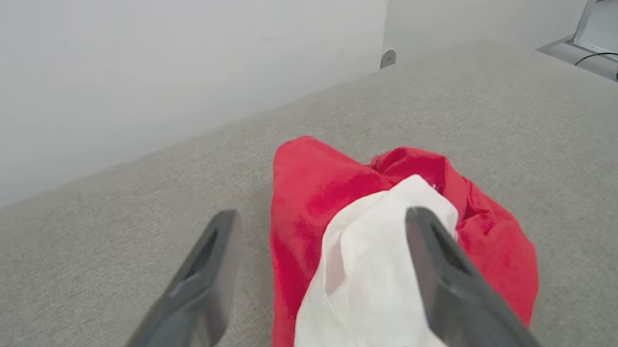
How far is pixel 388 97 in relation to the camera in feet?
1.710

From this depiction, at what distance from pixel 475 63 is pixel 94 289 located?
564 mm

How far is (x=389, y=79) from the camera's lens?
56.3 centimetres

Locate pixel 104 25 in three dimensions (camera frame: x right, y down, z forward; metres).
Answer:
(-0.229, -0.166, 0.463)

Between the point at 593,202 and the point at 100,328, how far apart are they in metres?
0.411

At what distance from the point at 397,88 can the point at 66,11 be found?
391 millimetres

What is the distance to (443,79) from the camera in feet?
1.844

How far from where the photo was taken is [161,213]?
0.362m

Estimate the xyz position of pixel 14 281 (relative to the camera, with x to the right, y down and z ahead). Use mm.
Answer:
(-219, 81, 314)

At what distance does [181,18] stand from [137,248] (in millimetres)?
303

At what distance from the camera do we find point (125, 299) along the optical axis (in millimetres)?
296

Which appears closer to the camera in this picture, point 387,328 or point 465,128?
point 387,328

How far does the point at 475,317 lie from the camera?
0.070m

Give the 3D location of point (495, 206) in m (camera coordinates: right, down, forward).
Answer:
(0.131, 0.024, 0.288)

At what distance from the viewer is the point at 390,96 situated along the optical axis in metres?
0.521

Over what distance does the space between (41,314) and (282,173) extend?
192mm

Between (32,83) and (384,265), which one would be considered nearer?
(384,265)

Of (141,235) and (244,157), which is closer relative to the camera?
(141,235)

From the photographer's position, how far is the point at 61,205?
1.251 ft

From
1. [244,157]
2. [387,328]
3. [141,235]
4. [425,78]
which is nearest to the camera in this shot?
[387,328]

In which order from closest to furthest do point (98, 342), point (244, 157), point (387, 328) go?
point (387, 328) → point (98, 342) → point (244, 157)

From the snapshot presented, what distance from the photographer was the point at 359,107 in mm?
500
